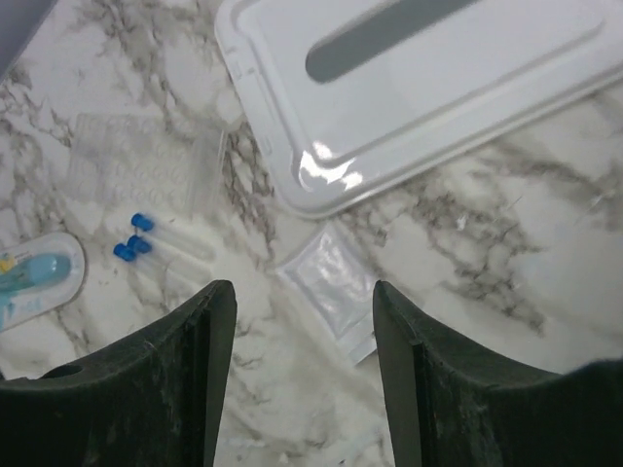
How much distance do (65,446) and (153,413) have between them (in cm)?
2.2

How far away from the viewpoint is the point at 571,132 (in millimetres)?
281

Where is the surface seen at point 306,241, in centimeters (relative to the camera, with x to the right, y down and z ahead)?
(-0.4, 0.7, 33.3)

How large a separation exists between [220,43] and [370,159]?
171mm

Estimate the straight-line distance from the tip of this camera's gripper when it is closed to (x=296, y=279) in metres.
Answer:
0.184

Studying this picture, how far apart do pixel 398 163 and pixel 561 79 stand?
0.388 feet

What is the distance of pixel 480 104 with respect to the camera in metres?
0.289

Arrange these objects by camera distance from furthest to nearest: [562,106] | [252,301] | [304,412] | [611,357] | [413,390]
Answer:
1. [252,301]
2. [304,412]
3. [562,106]
4. [611,357]
5. [413,390]

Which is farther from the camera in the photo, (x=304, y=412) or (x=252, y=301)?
(x=252, y=301)

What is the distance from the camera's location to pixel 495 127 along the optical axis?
286 millimetres

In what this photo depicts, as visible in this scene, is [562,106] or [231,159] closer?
[562,106]

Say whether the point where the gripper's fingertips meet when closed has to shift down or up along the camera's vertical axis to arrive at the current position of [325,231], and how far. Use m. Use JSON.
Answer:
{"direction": "up", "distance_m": 0.022}

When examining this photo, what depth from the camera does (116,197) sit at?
397 millimetres

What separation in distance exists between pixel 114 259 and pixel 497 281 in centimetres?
32.8

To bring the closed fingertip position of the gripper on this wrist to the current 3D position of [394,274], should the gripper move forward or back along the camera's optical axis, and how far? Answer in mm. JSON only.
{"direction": "forward", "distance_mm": 161}

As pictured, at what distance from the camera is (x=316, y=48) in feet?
1.081

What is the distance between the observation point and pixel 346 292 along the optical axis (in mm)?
319

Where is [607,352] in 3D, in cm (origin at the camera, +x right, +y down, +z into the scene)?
(18.9, 7.6, 26.3)

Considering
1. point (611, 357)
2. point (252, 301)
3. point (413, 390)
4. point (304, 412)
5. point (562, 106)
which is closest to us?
point (413, 390)

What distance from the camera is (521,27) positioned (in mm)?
285

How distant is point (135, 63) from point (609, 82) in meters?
0.392

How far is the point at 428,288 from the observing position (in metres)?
0.301

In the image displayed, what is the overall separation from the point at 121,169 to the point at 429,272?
11.57 inches

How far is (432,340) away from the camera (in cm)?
8.9

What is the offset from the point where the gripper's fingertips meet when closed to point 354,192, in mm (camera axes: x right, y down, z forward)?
(35, -50, 163)

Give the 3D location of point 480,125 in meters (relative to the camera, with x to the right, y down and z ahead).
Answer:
(0.116, -0.074, 0.287)
